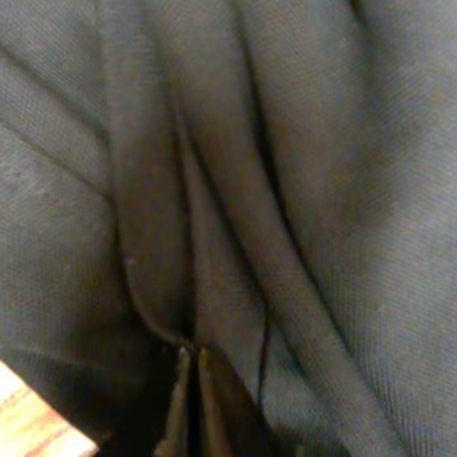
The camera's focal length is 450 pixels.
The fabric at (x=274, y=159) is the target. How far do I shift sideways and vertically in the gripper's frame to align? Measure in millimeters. Right by 17 mm, up by 40 mm.
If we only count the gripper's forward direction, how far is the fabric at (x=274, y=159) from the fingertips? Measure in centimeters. 1.9 cm.
